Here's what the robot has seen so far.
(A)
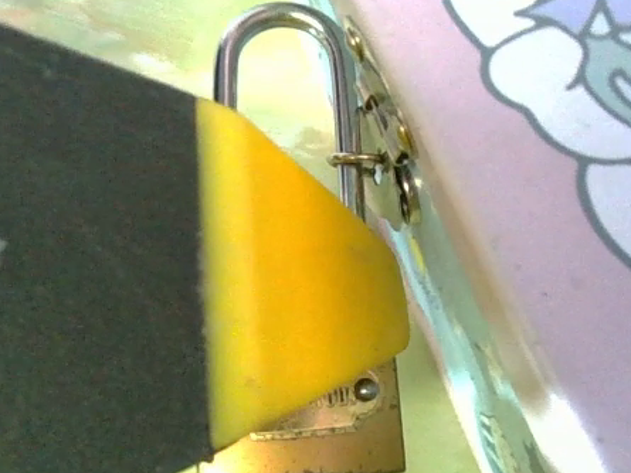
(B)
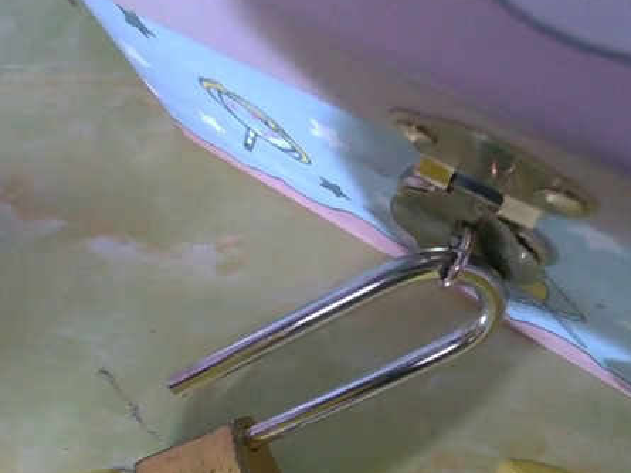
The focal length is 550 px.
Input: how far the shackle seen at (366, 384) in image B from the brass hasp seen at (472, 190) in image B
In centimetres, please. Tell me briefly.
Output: They're about 4.9 centimeters apart.
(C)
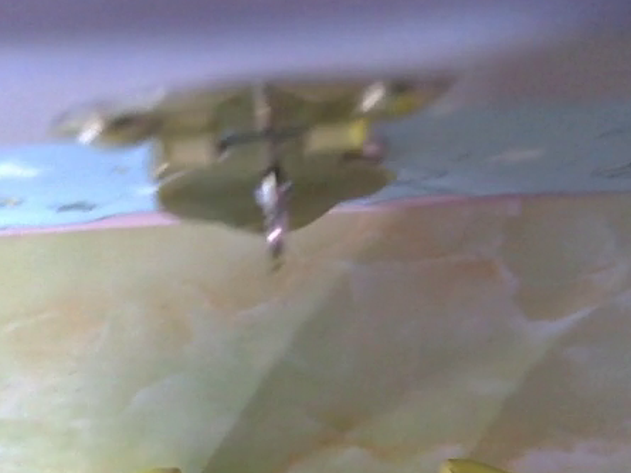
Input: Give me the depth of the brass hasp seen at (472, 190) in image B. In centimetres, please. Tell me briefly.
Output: That's 6.6 centimeters.
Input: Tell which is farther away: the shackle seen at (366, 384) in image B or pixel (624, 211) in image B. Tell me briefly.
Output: The shackle seen at (366, 384) in image B, by depth.
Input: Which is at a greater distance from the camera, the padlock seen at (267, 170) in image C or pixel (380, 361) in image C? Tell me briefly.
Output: My answer is pixel (380, 361) in image C.
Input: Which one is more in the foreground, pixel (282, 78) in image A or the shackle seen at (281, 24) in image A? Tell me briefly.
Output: Looks like the shackle seen at (281, 24) in image A.
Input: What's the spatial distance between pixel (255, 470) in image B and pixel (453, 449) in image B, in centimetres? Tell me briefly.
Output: 3.9 centimeters or so.
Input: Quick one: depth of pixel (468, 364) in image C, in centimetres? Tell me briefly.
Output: Pixel (468, 364) in image C sits about 9.5 centimeters away.
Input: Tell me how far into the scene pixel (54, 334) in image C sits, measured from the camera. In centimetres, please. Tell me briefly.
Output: Maybe 9.4 centimeters.
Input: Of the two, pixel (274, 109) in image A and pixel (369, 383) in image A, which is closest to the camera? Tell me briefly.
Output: Going with pixel (369, 383) in image A.
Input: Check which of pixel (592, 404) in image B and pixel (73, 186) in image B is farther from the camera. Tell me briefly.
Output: Pixel (73, 186) in image B, by depth.
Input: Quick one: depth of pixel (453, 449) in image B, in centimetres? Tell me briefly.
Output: It's about 10.8 centimeters away.
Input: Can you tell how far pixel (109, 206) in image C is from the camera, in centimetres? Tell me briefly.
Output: It's 8.0 centimeters away.
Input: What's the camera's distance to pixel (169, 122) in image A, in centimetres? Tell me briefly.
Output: I'd say 5.5 centimeters.
